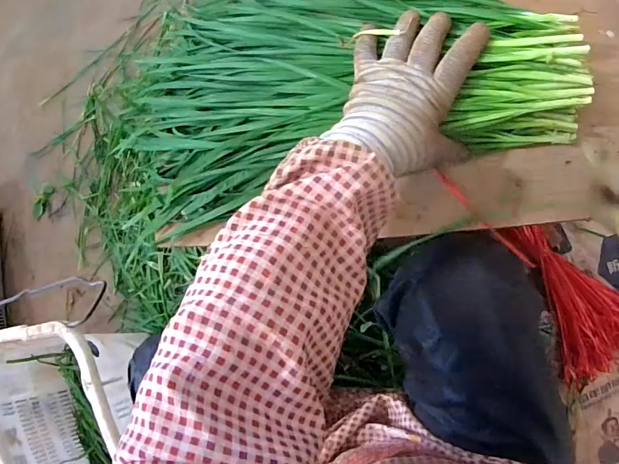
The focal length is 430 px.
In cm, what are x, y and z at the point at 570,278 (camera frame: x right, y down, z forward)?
(45.5, 9.6, 66.0)

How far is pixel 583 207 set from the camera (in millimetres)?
329

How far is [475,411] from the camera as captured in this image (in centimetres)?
34.8

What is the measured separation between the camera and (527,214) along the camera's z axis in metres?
0.370

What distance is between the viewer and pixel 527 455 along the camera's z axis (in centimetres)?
32.6

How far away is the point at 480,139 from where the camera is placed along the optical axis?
0.372 metres

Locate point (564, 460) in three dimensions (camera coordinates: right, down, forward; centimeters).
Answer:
(23.3, 24.6, 33.4)

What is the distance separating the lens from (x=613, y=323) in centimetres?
62.0

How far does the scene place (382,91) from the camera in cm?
32.9

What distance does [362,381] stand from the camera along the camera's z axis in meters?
0.643

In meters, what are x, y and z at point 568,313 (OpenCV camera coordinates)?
(0.449, 0.161, 0.655)

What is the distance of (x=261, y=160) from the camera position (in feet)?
1.380
